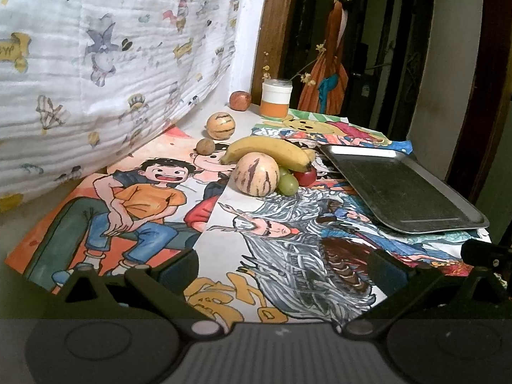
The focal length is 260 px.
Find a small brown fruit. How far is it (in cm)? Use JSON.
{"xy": [204, 146], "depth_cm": 39.6}
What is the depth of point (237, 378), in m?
0.042
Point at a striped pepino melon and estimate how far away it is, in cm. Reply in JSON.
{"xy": [256, 174], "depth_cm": 29.2}
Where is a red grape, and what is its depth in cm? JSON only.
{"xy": [306, 176], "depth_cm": 35.0}
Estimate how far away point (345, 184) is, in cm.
39.7
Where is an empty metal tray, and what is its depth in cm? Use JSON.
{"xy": [401, 186], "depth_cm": 42.0}
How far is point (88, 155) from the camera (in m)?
0.221
